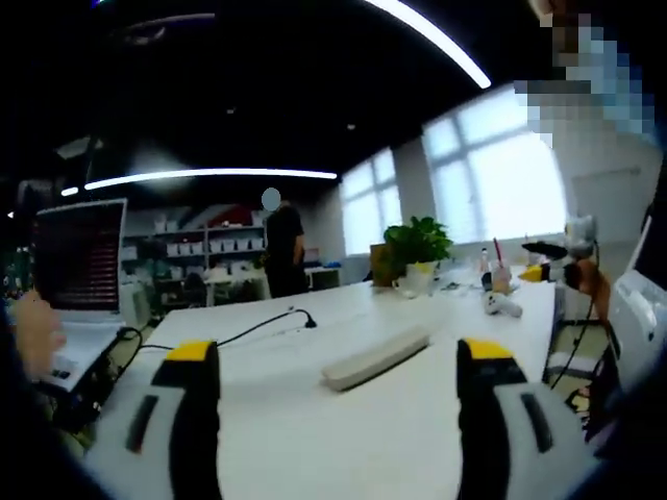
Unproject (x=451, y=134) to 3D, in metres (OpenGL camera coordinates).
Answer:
(1.502, 1.512, -2.371)

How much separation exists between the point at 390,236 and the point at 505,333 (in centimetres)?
83.4

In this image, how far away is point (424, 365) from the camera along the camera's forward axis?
333 millimetres

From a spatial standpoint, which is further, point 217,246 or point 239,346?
point 217,246

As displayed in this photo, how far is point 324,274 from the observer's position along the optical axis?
329.9 cm

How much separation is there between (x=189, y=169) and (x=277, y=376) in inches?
150.67

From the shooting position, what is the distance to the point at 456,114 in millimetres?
2223

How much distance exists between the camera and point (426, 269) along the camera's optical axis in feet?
3.165

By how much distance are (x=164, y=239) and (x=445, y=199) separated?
529.1 cm

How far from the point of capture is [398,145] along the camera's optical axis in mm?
3165

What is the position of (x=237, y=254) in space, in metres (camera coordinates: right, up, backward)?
(-2.270, -0.153, -4.477)

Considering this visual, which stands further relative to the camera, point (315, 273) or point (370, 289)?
point (315, 273)

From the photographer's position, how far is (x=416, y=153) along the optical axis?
2.900 meters

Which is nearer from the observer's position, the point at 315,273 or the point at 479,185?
the point at 479,185

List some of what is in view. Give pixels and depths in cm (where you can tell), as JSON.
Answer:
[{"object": "black cable", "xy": [254, 328]}, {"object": "potted plant", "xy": [418, 246], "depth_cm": 105.7}, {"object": "long pale power strip", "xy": [375, 357], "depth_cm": 34.7}, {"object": "laptop", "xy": [79, 261]}]

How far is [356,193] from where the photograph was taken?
4.204 meters

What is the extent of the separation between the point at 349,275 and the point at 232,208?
10.932 feet

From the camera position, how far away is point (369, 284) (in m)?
1.369
